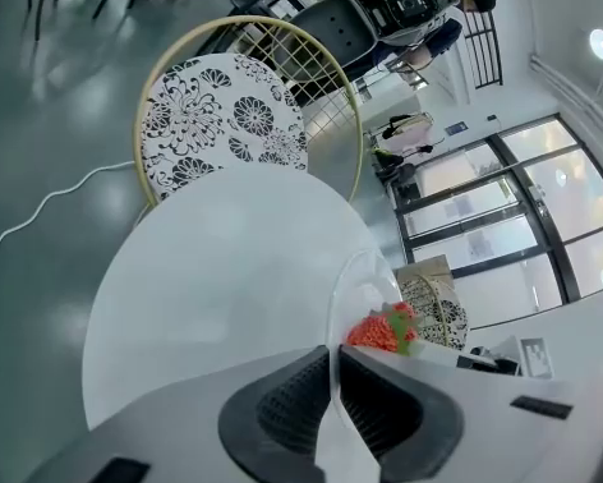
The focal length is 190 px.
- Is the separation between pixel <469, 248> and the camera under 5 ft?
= No.
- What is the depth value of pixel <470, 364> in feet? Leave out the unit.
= 0.4
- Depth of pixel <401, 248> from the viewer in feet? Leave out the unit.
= 11.2
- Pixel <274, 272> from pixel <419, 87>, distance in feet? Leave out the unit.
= 19.9
